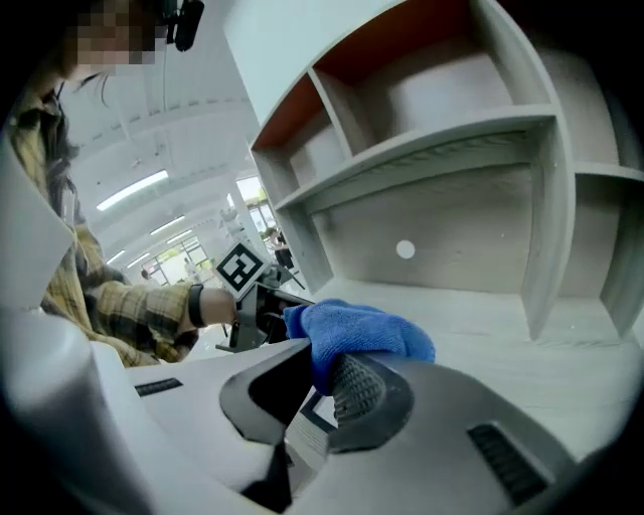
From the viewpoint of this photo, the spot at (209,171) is 2688 millimeters away.
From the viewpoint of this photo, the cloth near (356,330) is 82 millimeters away.
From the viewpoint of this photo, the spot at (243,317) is 173 millimeters away.
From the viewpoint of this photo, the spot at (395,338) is 79 millimeters away.
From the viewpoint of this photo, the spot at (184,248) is 3621 millimeters away.
